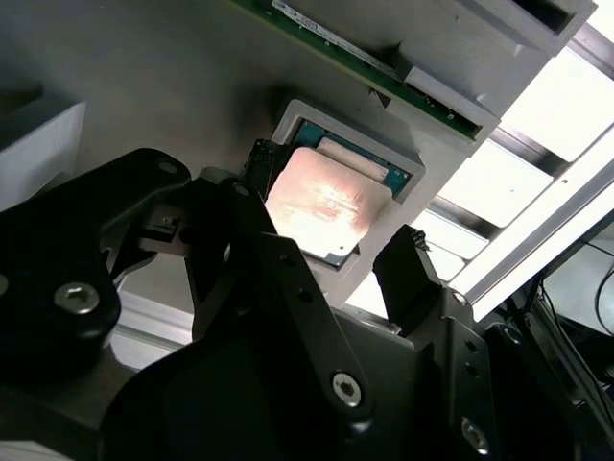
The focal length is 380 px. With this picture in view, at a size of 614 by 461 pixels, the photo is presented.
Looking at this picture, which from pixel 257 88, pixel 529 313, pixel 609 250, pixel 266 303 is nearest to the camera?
pixel 266 303

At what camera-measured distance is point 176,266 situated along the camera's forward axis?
0.619 ft

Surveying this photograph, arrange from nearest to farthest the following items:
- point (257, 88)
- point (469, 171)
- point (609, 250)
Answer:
1. point (257, 88)
2. point (469, 171)
3. point (609, 250)

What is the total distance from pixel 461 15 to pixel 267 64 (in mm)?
66

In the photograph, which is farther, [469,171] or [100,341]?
[469,171]

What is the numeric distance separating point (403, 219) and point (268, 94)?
0.261ft

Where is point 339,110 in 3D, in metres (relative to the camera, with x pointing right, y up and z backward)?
(0.013, 0.044, -0.142)

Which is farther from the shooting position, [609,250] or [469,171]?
[609,250]

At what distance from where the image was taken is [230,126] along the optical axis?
14.6 cm

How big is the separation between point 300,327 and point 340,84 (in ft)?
0.315

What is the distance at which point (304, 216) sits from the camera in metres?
0.153

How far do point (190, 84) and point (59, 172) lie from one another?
0.218ft

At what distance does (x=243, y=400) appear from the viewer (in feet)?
0.206

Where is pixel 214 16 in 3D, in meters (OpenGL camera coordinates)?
(-0.030, 0.070, -0.124)

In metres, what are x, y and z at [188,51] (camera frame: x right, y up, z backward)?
(-0.040, 0.061, -0.130)

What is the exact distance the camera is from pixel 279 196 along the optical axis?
0.147 m

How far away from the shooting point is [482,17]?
0.121 m

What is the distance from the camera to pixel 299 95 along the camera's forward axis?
0.139 metres

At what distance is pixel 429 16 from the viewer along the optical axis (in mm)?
123

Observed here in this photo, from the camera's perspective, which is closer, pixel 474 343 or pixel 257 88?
pixel 474 343

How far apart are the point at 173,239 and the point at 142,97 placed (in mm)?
63

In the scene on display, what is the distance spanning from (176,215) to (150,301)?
0.126m

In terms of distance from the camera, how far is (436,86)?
114mm
